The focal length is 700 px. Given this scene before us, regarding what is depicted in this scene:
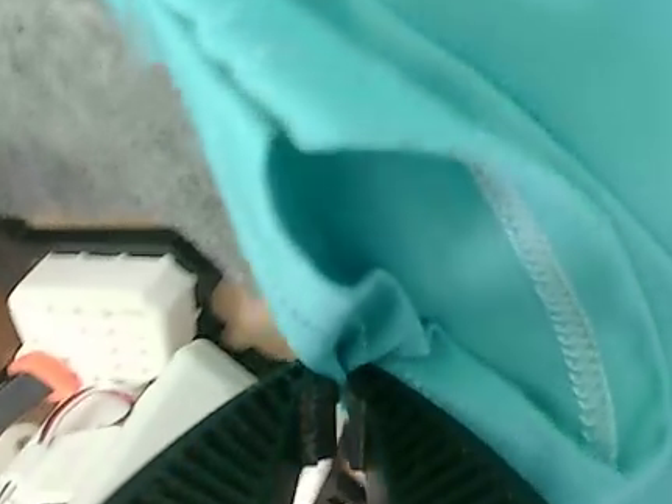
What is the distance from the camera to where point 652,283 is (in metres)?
0.116

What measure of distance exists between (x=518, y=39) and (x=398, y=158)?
0.095 ft

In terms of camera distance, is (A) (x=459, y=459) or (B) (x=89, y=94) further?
(B) (x=89, y=94)

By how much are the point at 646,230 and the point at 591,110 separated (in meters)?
0.023

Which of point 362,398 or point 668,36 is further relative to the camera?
point 362,398

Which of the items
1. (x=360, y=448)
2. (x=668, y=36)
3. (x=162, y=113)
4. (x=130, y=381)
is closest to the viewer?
(x=668, y=36)

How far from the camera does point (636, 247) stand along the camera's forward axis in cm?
11.3

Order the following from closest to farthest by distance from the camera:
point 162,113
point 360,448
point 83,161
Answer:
1. point 360,448
2. point 162,113
3. point 83,161

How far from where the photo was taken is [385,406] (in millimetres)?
119

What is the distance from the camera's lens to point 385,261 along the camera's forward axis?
0.133m

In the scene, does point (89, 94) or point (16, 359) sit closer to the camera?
point (89, 94)

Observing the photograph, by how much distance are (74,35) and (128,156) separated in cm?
3.0

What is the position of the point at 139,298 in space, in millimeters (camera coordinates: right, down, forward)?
(-50, 12, 183)

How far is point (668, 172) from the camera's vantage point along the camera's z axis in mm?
105

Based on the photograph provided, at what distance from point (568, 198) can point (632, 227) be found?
0.041 feet

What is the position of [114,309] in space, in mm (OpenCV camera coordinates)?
(-57, 15, 188)

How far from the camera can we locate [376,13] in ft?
0.351

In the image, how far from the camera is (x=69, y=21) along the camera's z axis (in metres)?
0.148

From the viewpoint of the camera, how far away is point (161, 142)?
0.161m

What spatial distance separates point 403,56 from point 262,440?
6.3 centimetres

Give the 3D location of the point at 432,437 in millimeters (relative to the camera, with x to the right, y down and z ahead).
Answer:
(15, 29, 109)

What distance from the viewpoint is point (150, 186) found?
17.3 cm
